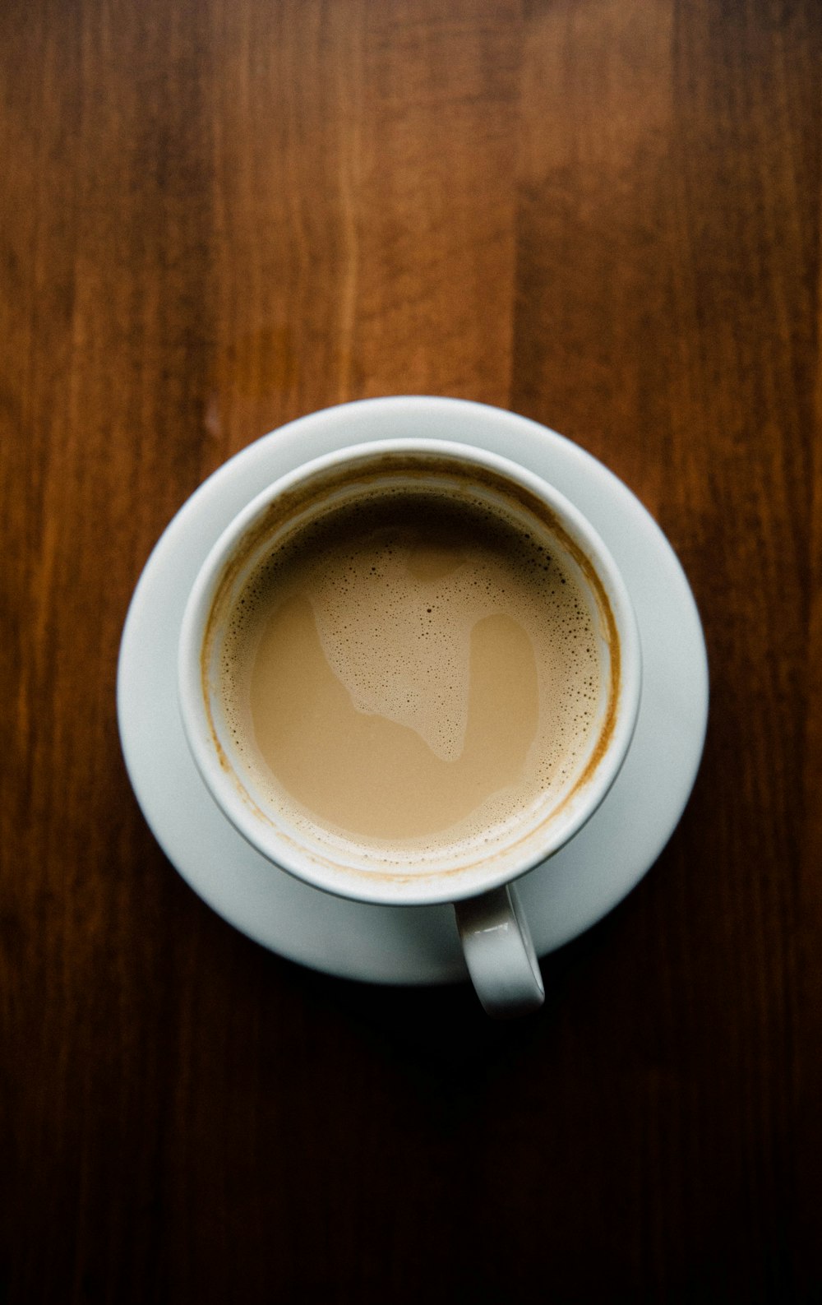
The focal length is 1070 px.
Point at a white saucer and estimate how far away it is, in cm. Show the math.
Location: (379, 925)
Edges: (128, 769), (702, 664)
Span in the image = √((702 - 128)² + (769 - 664)²) = 584 px
Physical span ≈ 14.8 cm
Distance from the camera = focal length × physical span / span in the image = 1070 × 14.8 / 584 = 27.1 cm
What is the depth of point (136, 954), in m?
0.307
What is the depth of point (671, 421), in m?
0.306
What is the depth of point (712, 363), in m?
0.307
